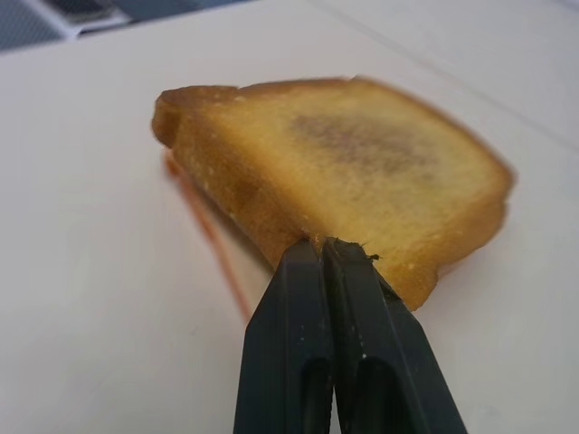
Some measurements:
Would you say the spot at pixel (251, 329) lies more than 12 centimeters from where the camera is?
Nope.

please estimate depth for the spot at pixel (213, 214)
13.6 centimeters.

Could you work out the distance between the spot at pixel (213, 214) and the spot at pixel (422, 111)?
11.6 centimeters.

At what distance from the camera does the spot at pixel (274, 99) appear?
14.7 centimeters.

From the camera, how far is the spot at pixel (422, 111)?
17.7 centimeters.

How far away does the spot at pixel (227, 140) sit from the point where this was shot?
12.1 centimeters.

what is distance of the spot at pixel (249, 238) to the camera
13.3 centimeters.

